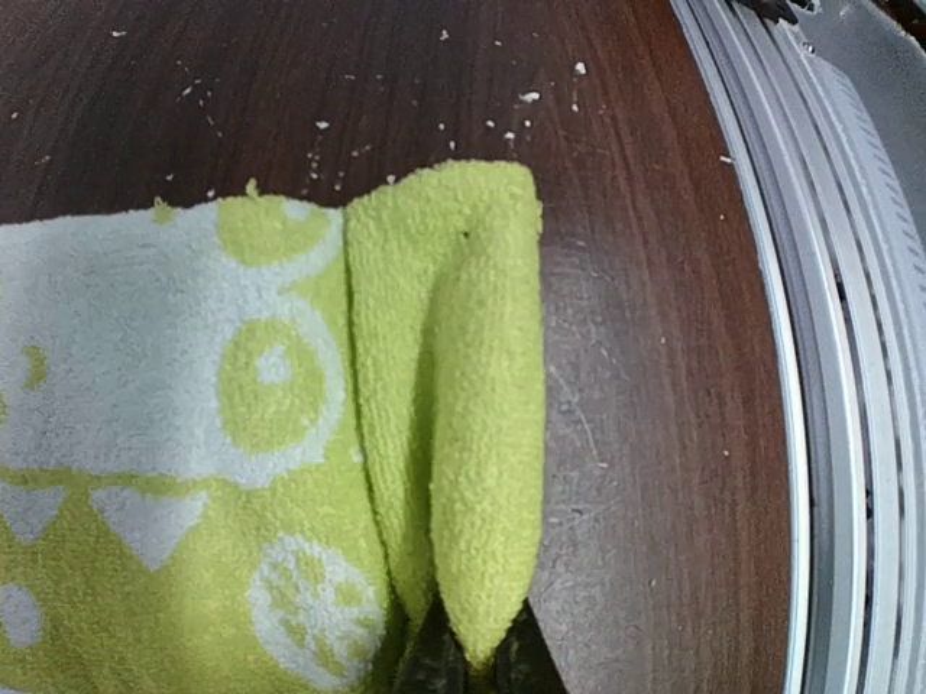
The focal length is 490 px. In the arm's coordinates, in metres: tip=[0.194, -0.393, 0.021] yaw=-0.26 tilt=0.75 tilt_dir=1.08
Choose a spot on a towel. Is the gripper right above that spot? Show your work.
Towel: pixel (271, 398)
Spot straight below the gripper: (480, 613)
Error right in the image ≈ -0.042 m
Error up in the image ≈ 0.042 m
Image right, in the arm's axes = (cos(yaw), sin(yaw)) = (cos(-0.26), sin(-0.26)) = (0.966, -0.257)
Image up, in the arm's axes = (-sin(yaw), cos(yaw)) = (0.257, 0.966)
Move = error right × image right + error up × image up = -0.042 × (0.966, -0.257) + 0.042 × (0.257, 0.966) = (-0.030, 0.051) m
New position = tip + move = (0.194, -0.393) + (-0.030, 0.051) = (0.164, -0.342) m
Distance to move = √((-0.030)² + 0.051²) = 0.059 m
Lined up (within 0.02 m)? 0.059 ≥ 0.02, so no
